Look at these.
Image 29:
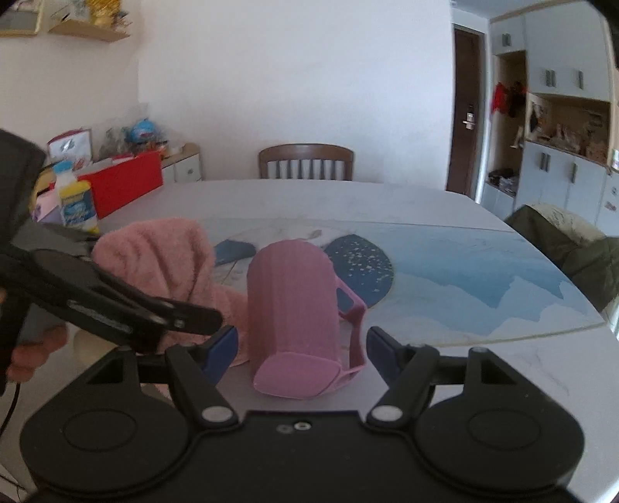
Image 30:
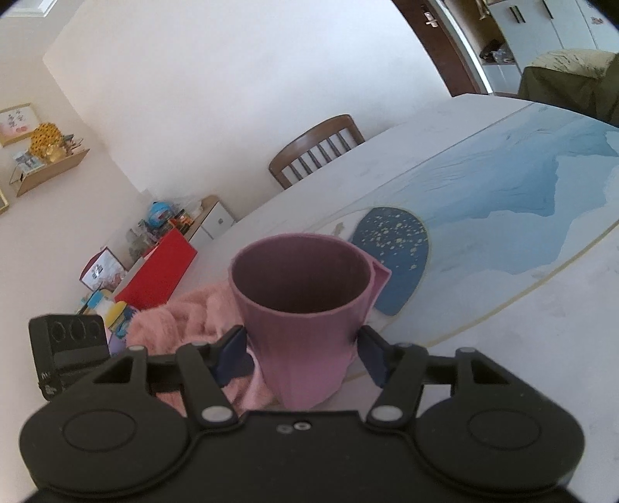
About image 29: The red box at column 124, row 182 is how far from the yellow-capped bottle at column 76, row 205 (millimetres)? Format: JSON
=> {"estimate_mm": 268}
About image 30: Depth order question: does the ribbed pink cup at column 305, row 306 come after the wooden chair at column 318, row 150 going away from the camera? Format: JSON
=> {"estimate": false}
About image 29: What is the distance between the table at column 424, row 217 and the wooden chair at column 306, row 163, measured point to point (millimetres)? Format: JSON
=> {"estimate_mm": 965}
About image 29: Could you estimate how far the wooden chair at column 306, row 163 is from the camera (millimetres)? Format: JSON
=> {"estimate_mm": 1351}
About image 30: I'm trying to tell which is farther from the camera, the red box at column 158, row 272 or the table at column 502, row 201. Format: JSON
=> {"estimate": "red box"}
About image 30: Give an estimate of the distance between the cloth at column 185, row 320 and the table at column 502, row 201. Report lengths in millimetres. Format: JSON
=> {"estimate_mm": 306}
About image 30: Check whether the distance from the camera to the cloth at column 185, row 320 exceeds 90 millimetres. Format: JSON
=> {"estimate": true}
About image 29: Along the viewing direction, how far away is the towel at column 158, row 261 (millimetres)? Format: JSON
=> {"estimate_mm": 176}
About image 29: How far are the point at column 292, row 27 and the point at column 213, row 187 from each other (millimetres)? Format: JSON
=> {"estimate_mm": 983}
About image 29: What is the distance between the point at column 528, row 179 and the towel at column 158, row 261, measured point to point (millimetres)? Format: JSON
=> {"estimate_mm": 2732}
